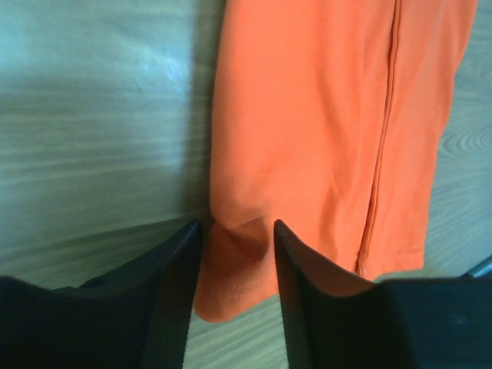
From the fingertips, the distance to the orange fabric @ column 334, row 88 comes to 96 mm.
